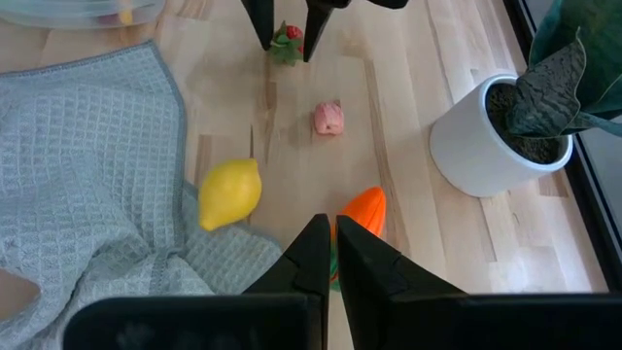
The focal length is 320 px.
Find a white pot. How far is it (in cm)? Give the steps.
Pixel: (480, 164)
Endpoints: (460, 102), (528, 179)
Apparent size = √((528 - 460)² + (179 - 102)²) = 103 px
True size ≈ 8.8 cm
Distance = focal length · true size / apparent size = 320 · 8.8 / 103 = 27.3 cm
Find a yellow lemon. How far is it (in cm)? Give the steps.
Pixel: (229, 192)
Endpoints: (228, 161), (231, 223)
Apparent size = √((231 - 228)² + (223 - 161)²) = 62 px
True size ≈ 4.5 cm
Distance = focal length · true size / apparent size = 320 · 4.5 / 62 = 23.2 cm
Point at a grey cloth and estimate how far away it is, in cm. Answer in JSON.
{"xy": [104, 239], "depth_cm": 17.4}
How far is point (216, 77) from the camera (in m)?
0.29
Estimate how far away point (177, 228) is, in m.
0.23
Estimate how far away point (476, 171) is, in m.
0.29
